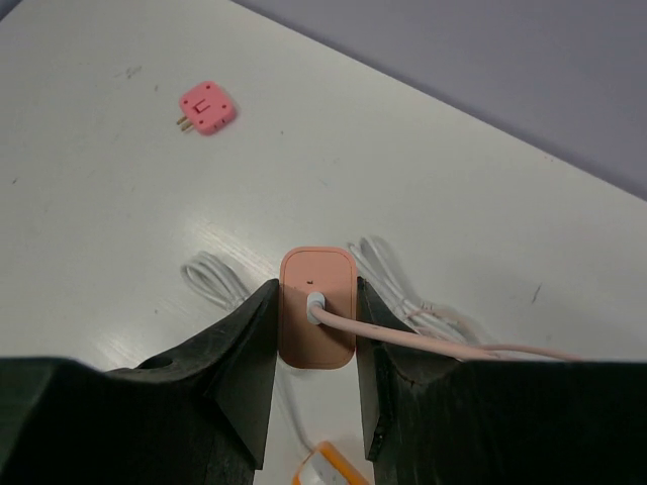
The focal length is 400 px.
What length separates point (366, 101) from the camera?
20.55 inches

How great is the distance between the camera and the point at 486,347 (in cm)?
41.5

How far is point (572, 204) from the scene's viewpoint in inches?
18.38

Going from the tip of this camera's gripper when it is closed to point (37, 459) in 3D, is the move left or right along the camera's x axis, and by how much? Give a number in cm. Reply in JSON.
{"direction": "left", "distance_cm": 1.7}

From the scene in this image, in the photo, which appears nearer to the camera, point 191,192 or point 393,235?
point 393,235

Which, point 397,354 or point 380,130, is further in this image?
point 380,130

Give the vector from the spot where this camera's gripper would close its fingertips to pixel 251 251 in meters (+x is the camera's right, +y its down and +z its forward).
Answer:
(-0.091, -0.006, 0.325)

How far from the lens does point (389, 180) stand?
48.9 cm

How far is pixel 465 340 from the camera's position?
0.41 m

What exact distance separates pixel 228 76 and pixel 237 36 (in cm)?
6.7

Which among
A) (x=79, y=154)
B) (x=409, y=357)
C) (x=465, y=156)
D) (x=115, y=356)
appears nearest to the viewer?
(x=409, y=357)

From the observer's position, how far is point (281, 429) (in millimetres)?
66

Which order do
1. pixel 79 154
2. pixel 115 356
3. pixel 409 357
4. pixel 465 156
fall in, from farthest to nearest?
pixel 79 154 → pixel 465 156 → pixel 115 356 → pixel 409 357

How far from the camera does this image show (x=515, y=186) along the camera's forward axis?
47.7 cm

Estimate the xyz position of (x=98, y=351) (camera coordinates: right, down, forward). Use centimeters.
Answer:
(-26.7, 12.7, 45.2)

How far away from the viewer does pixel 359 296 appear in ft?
0.44

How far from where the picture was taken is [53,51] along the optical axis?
22.83 inches

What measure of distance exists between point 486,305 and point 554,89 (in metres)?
0.24

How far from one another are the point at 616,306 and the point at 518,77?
0.893 ft

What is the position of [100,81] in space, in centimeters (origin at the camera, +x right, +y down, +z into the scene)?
(-32.8, -22.6, 55.9)

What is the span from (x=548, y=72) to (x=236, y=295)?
15.77 inches

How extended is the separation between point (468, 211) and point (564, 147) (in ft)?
0.45

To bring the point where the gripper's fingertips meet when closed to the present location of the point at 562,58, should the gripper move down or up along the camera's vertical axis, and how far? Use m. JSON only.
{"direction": "up", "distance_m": 0.190}

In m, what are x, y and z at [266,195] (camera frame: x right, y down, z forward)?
(-0.081, -0.056, 0.493)

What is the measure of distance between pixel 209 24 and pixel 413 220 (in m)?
0.41

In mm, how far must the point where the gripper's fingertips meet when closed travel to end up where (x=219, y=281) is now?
329
